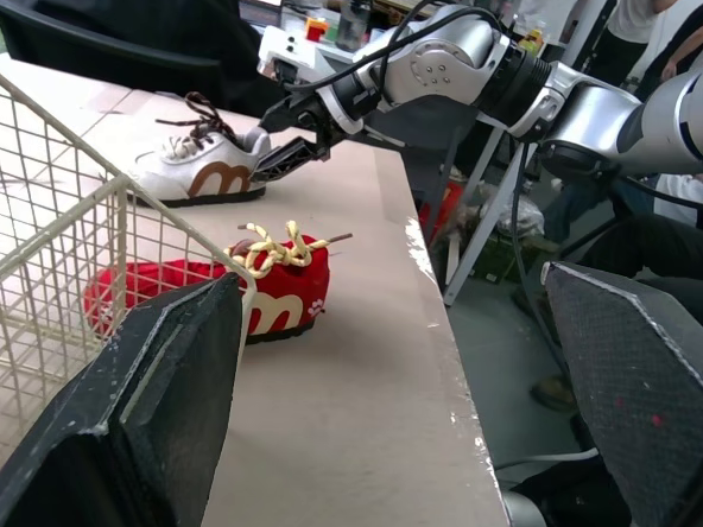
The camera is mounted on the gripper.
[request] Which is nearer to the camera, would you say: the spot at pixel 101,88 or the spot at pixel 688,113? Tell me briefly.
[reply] The spot at pixel 688,113.
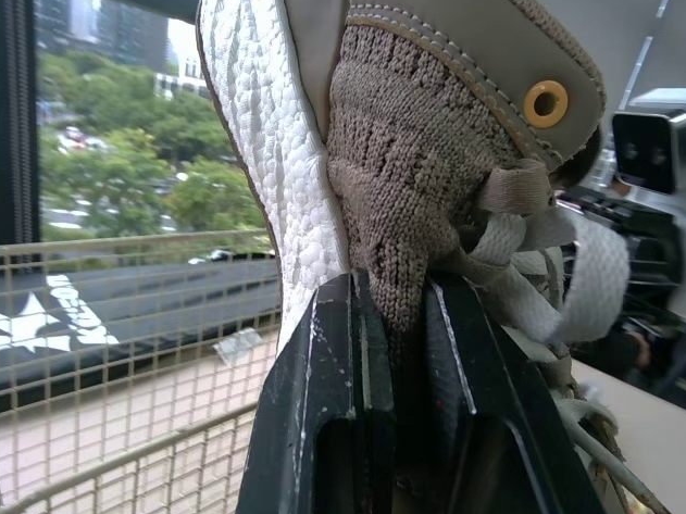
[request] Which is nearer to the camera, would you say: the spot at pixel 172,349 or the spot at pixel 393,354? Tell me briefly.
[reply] The spot at pixel 393,354.
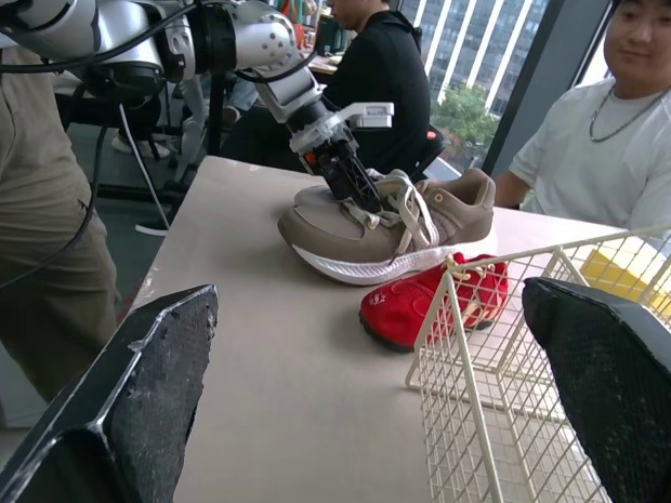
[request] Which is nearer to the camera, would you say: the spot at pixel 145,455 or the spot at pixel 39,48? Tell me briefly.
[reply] The spot at pixel 145,455.
